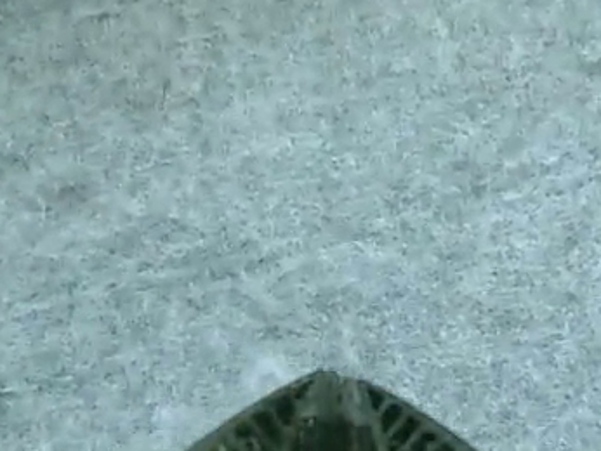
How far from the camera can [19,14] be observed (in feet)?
0.841

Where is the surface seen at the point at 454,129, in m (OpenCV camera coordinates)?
(0.048, -0.030, 0.241)

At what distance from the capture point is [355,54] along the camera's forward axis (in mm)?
249

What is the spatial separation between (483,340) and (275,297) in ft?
0.205

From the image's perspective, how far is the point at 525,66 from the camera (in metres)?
0.244

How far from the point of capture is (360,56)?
248mm

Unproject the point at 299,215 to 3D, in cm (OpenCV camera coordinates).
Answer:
(0.0, -0.3, 23.6)

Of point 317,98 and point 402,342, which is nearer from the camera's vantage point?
point 402,342

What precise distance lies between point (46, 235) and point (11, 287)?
0.69 inches

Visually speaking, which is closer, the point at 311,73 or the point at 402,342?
the point at 402,342

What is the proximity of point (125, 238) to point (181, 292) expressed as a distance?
23 mm

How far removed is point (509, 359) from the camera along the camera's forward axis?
22.2 centimetres

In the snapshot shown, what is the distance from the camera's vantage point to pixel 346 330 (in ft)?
0.745

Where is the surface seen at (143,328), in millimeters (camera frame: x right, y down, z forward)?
(-45, 30, 230)

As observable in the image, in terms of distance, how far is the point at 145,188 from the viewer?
241mm

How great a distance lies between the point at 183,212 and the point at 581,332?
0.404 ft

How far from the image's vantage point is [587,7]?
0.814ft

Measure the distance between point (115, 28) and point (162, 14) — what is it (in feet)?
0.049

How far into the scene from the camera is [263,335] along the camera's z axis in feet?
0.748

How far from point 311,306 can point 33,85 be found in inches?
4.25

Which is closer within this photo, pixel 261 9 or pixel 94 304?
pixel 94 304
